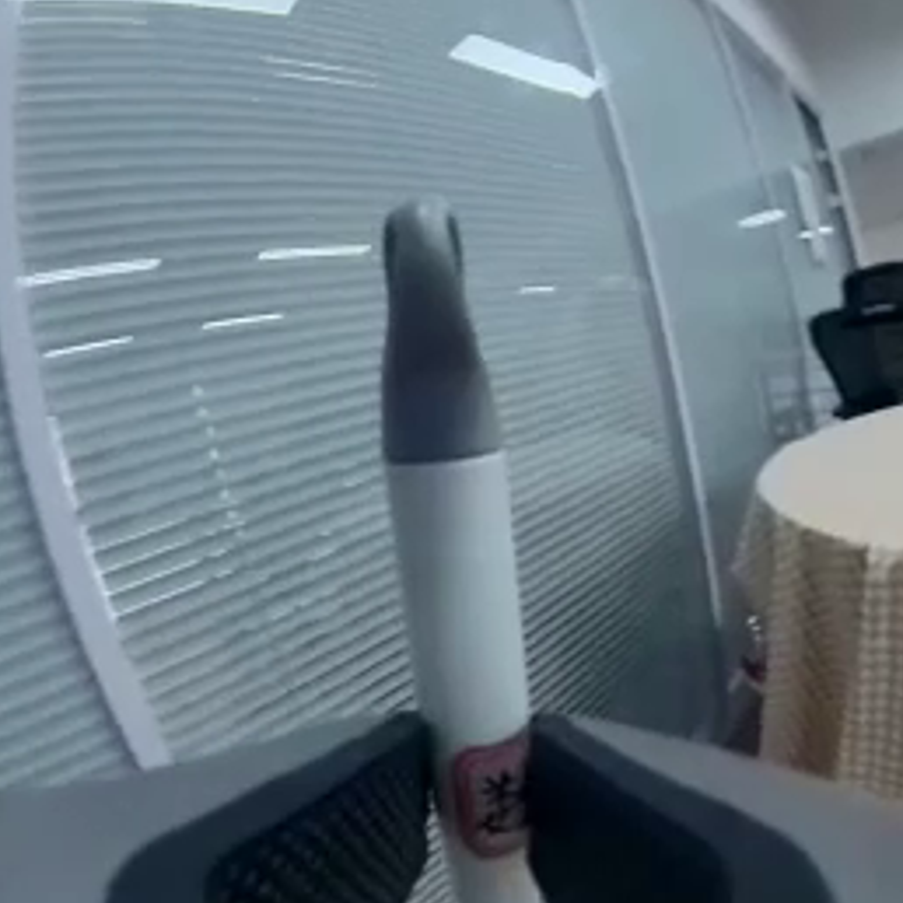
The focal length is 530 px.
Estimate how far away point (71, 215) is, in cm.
42.8
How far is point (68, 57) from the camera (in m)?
0.407
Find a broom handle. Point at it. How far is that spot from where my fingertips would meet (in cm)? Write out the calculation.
Where the fingertips would meet: pixel (455, 698), depth ≈ 10.7 cm
Broom handle: pixel (456, 544), depth ≈ 9.3 cm
Ahead = object depth - fingertip depth = 9.3 - 10.7 = -1.4 cm
Right of the fingertips ≈ 0.1 cm
Down from the fingertips ≈ -3.6 cm
Straight-line distance = √(ahead² + right² + down²) = √((-1.4)² + 0.1² + (-3.6)²) = 3.9 cm
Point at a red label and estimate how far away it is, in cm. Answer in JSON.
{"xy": [488, 792], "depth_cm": 9.8}
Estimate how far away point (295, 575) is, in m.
0.579
